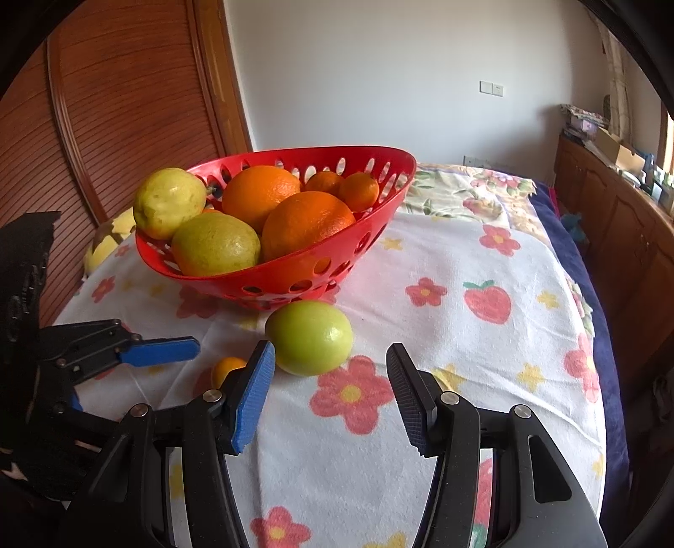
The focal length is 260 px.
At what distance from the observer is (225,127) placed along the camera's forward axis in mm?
1057

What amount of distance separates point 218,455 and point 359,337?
0.490 feet

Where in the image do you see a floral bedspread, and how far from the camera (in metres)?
(477, 190), 0.890 metres

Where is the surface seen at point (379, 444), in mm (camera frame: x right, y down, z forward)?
(30, 100, 132)

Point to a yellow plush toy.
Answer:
(105,245)

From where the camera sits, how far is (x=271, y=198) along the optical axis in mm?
227

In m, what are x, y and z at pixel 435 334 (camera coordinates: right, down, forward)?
(0.080, 0.042, 0.184)

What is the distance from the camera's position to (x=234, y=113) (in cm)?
172.8

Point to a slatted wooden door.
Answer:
[118, 105]

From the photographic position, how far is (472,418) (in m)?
0.062

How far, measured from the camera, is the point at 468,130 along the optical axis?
143.9cm

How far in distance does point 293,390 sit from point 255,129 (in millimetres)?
2388

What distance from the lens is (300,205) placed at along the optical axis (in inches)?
7.47

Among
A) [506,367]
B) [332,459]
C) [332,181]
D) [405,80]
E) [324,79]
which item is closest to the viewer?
[332,459]

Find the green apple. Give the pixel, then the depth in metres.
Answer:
(310, 337), 0.148 metres

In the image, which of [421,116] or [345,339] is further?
[421,116]

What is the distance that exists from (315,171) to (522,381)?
11.91 inches

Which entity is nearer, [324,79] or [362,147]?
[362,147]

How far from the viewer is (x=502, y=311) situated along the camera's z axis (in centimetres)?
18.8

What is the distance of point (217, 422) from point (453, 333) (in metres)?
0.174

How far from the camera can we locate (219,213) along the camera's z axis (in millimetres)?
171
